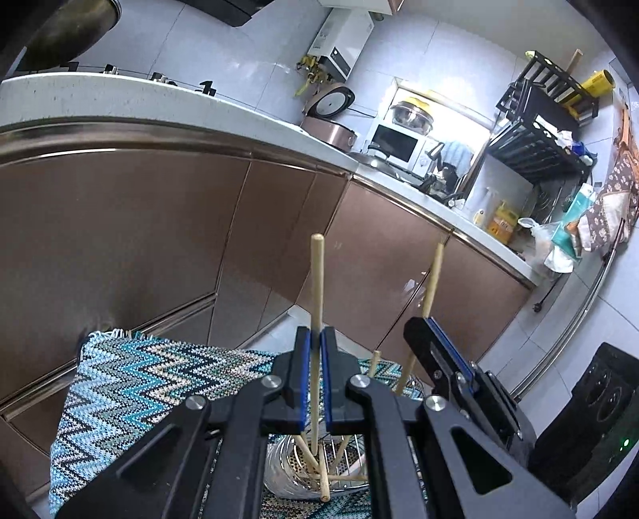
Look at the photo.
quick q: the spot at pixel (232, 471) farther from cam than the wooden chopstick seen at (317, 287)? Nope.
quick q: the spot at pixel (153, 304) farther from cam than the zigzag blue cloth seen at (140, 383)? Yep.
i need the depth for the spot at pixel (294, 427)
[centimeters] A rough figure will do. Around 7 cm.
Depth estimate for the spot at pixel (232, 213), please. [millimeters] The depth is 438 mm.
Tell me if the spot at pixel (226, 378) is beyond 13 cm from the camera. Yep.
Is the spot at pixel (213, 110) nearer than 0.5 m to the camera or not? Yep.
